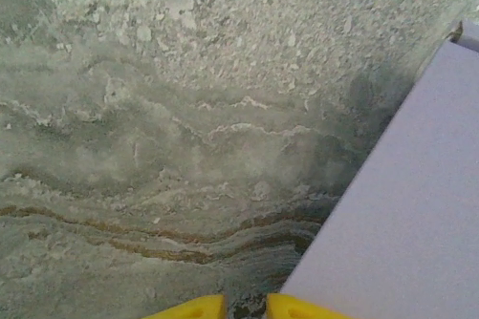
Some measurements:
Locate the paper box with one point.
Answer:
column 425, row 213
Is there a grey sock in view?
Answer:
No
